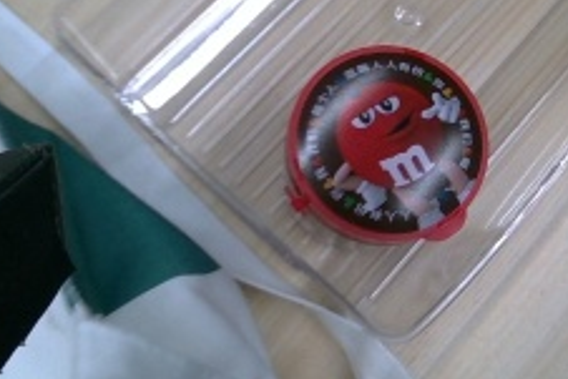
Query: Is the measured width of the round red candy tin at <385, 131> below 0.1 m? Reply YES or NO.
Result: YES
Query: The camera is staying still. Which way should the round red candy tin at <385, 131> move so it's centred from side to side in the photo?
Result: Left
